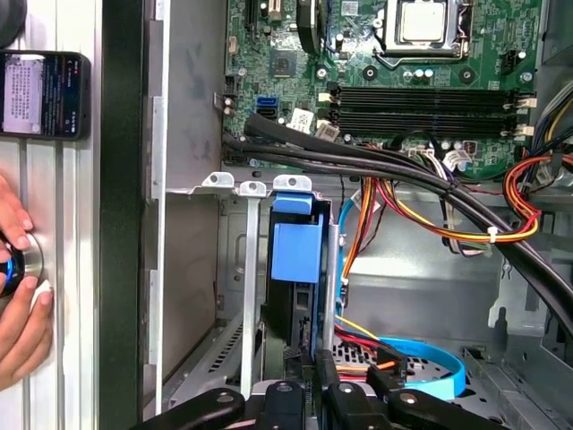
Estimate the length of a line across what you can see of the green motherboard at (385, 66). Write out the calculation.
True span: about 24.5 cm
Edge pixels: (226, 66), (534, 66)
Span in pixels = 534 - 226 = 308 px
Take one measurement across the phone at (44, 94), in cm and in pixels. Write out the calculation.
True span: about 8.0 cm
Edge pixels: (44, 139), (45, 51)
Span in pixels = sqrt((45 - 44)^2 + (139 - 51)^2) = 88 px
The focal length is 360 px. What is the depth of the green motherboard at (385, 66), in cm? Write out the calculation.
Depth = focal length * true span / span in pixels = 360 * 24.5 / 308 = 28.6 cm
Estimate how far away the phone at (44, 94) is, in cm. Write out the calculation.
Depth = focal length * true span / span in pixels = 360 * 8.0 / 88 = 32.7 cm
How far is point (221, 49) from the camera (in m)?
0.292
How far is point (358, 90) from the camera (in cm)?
28.1
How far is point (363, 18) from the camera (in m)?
0.282
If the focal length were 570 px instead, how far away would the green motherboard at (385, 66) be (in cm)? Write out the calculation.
Depth = focal length * true span / span in pixels = 570 * 24.5 / 308 = 45.3 cm
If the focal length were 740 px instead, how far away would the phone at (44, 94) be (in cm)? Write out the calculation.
Depth = focal length * true span / span in pixels = 740 * 8.0 / 88 = 67.3 cm
